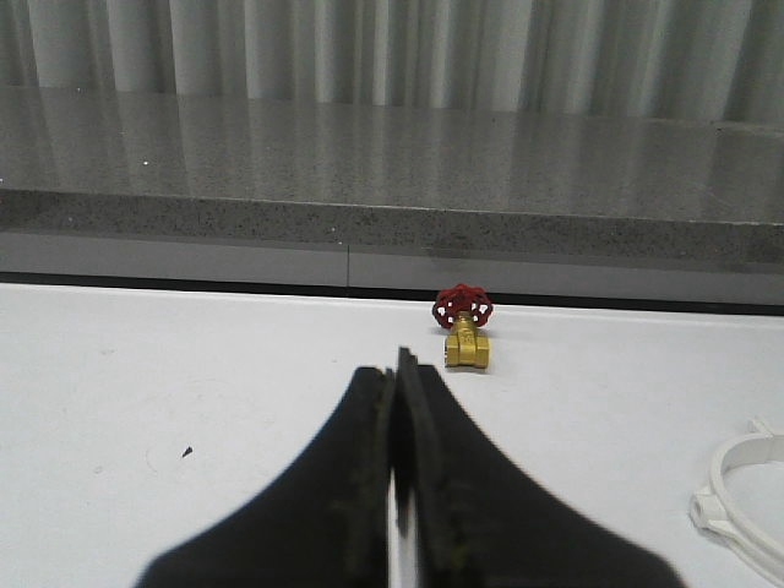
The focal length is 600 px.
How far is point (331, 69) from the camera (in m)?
1.046
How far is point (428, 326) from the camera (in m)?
0.555
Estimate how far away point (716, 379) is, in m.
0.484
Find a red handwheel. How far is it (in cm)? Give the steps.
Pixel: (461, 299)
Edges: (432, 307), (491, 304)
Size in the image = √((491 − 432)² + (307 − 304)²) = 59 px
Actual size ≈ 5.2 cm
Depth = focal length × actual size ÷ size in the image = 600 × 5.2 ÷ 59 = 52.9 cm
